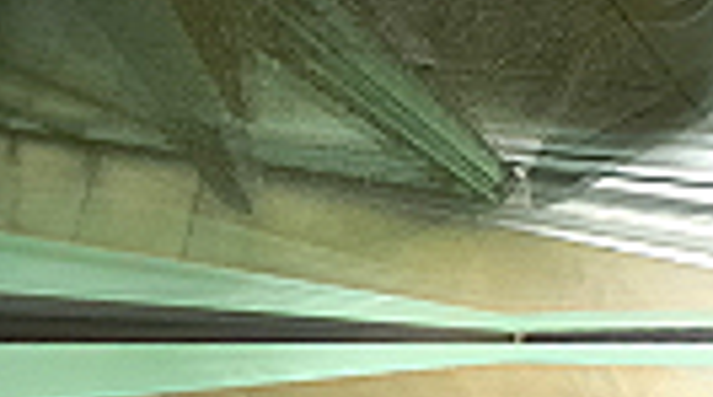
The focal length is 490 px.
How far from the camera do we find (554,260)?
1061 millimetres

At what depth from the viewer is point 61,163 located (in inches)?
12.10

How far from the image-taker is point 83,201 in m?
0.313

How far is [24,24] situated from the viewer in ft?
0.790

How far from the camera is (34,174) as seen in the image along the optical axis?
0.946 feet

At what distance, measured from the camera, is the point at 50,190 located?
0.970ft

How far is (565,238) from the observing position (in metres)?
1.043
